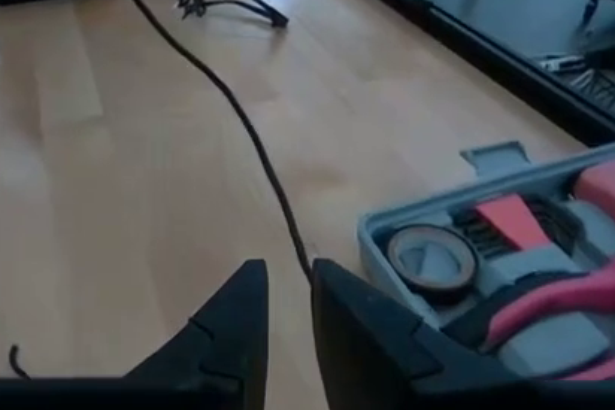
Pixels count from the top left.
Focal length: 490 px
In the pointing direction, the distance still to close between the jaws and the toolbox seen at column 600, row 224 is 13 centimeters.
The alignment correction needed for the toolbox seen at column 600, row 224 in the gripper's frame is 17 centimeters right and 4 centimeters down.
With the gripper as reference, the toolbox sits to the right.
